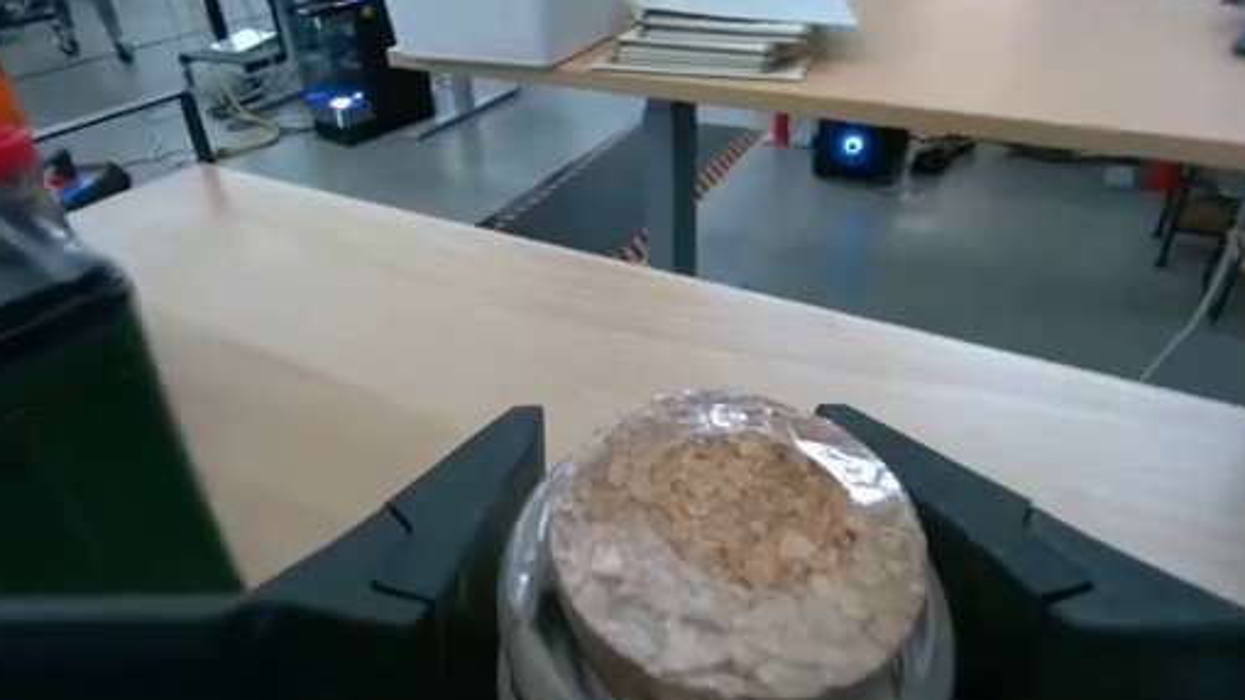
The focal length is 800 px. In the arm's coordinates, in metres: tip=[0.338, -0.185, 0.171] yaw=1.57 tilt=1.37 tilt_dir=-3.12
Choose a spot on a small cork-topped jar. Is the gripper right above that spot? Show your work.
Small cork-topped jar: pixel (722, 525)
Going straight down, the gripper lands at: (693, 648)
Offset right in the image ≈ 0.002 m
Offset up in the image ≈ -0.032 m, ignoring height (the point only appears above the landing spot because of the viewpoint)
Image right, in the arm's axes = (cos(yaw), sin(yaw)) = (cos(1.57), sin(1.57)) = (0.001, 1.000)
Image up, in the arm's axes = (-sin(yaw), cos(yaw)) = (-1.000, 0.001)
Move = offset right × image right + offset up × image up = 0.002 × (0.001, 1.000) + (-0.032) × (-1.000, 0.001) = (0.032, 0.002) m
Target = tip + move = (0.338, -0.185) + (0.032, 0.002) = (0.370, -0.183) m
Distance to move = √(0.032² + 0.002²) = 0.032 m
Lined up (within 0.02 m)? 0.032 ≥ 0.02, so no
